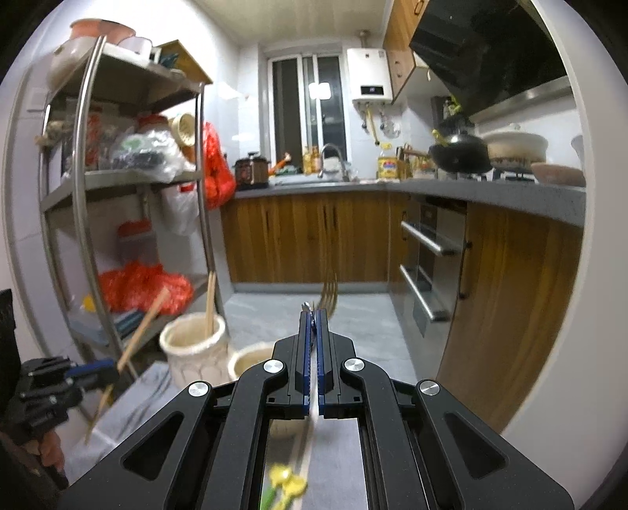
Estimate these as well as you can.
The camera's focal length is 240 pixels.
Tell me the distance between the camera and the surface at x=189, y=258. Report lengths in m. Answer in JSON.
=> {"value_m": 1.29}
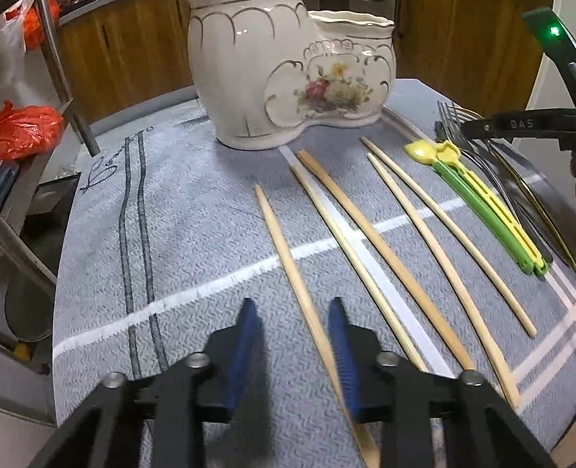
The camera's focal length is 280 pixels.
Tell me the distance between the camera and the surface at x=405, y=338. Report lengths in m. Answer in JSON.
=> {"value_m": 0.12}
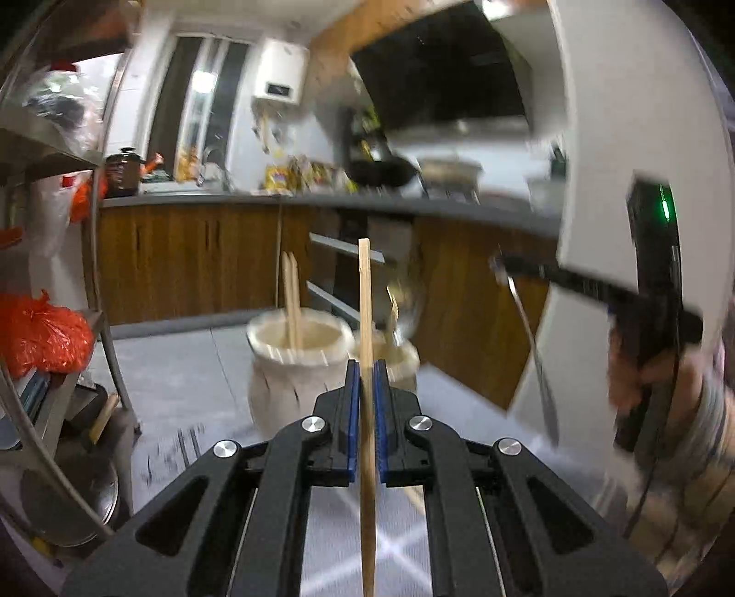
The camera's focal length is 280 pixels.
Tell me the distance between the camera and the surface at x=324, y=112. Report lengths in m. Answer in JSON.
=> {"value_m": 1.76}
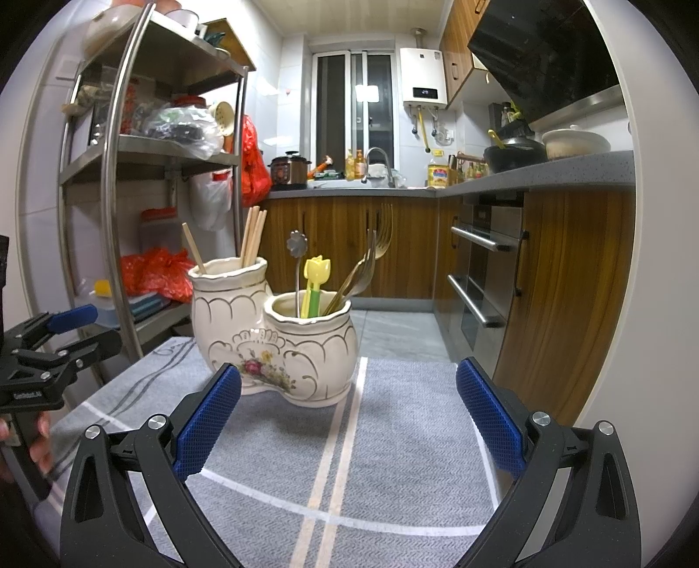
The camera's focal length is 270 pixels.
Tell me the distance between the camera and the surface at x=517, y=365. Report lengths in m. Answer in JSON.
=> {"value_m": 0.52}
